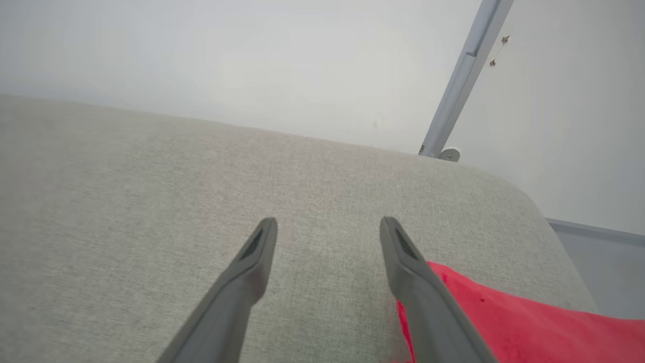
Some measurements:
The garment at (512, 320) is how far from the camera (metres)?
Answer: Estimated at 0.144 m.
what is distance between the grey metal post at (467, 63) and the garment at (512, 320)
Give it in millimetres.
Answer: Looks like 413 mm.
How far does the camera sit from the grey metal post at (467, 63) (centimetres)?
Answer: Roughly 42.0 cm.
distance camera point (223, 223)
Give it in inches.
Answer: Its depth is about 8.7 in.
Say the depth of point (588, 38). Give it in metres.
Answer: 0.380 m.
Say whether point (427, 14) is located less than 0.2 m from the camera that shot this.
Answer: no
